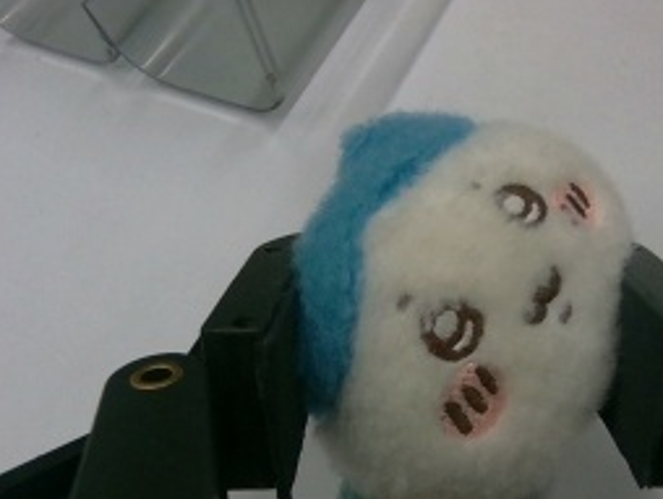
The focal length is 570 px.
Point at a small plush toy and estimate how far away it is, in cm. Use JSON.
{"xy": [463, 244], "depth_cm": 7.7}
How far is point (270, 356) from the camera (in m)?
0.076
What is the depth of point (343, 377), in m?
0.081
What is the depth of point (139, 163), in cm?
16.6
